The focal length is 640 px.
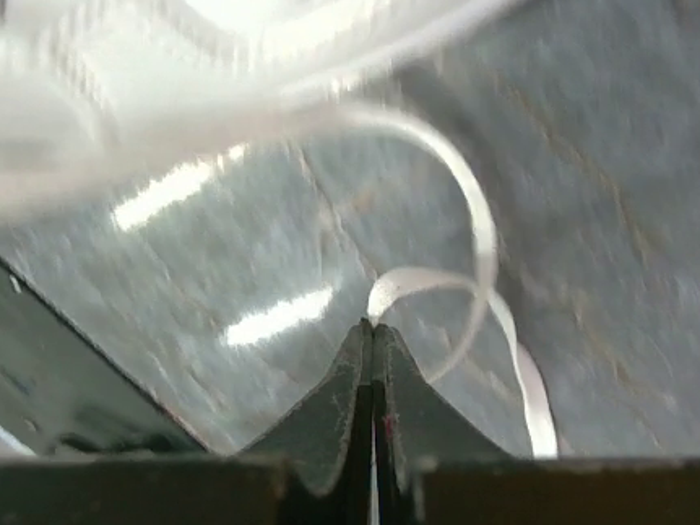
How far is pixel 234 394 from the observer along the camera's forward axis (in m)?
0.254

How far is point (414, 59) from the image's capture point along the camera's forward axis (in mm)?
141

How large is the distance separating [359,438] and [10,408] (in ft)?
0.963

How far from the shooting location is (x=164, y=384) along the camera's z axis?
267mm

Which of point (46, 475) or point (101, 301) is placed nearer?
point (46, 475)

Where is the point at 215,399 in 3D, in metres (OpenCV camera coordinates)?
(-0.054, 0.055, 0.262)

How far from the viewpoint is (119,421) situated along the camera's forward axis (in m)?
0.297

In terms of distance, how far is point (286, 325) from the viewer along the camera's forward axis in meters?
0.216

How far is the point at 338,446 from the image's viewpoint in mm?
81

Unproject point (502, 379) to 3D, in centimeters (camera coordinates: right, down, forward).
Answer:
(4.8, 3.7, 19.8)

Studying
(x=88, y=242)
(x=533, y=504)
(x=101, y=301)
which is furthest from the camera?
(x=101, y=301)

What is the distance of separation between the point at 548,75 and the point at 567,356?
0.087 meters

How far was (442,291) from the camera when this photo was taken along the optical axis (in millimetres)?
183

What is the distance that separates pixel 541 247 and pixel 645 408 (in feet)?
0.219

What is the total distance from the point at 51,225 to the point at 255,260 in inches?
3.05

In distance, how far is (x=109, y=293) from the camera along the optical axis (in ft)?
0.780

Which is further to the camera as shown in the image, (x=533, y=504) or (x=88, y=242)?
(x=88, y=242)
